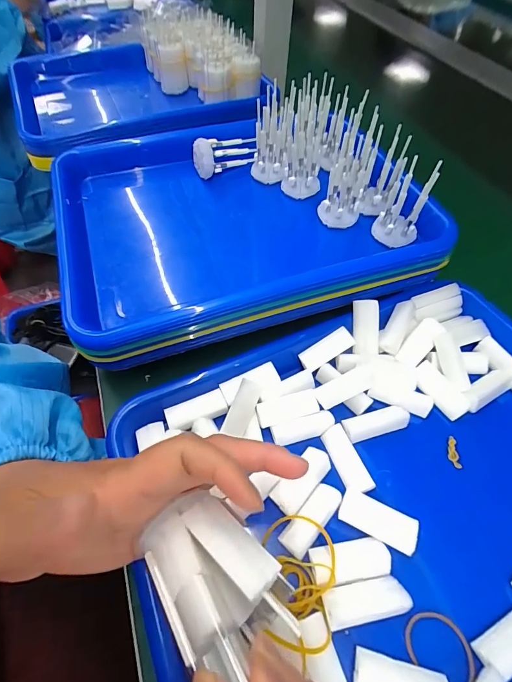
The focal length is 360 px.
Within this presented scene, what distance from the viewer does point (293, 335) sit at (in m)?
0.29

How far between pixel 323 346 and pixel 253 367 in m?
0.06

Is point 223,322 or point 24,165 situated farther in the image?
point 24,165

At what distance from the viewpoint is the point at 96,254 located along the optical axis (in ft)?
1.03

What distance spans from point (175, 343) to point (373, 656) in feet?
0.72

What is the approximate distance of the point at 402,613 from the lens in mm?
214

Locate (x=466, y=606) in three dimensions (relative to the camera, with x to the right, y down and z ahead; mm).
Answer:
(122, 153, 219)

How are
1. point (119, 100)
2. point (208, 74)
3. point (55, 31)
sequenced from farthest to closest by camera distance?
point (55, 31) > point (119, 100) > point (208, 74)

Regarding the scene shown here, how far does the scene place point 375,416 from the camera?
10.91 inches

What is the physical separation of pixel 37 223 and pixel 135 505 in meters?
0.97

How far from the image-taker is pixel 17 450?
19.4cm

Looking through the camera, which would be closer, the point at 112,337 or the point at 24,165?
the point at 112,337

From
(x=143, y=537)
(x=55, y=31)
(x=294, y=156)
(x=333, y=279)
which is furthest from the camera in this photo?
(x=55, y=31)

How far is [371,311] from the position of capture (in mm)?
294

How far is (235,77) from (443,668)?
57.4 cm

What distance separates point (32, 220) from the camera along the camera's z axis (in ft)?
2.90

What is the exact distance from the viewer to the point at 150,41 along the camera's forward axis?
488 millimetres

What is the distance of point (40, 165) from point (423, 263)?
42.8 centimetres

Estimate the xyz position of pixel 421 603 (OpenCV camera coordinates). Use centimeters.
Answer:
(9.6, 15.2, 21.9)

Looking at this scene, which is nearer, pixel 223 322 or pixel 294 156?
pixel 223 322

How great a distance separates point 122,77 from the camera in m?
0.54

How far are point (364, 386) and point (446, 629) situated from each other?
5.61 inches

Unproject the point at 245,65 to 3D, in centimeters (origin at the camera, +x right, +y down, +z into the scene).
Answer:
(-1.4, -34.8, 43.3)
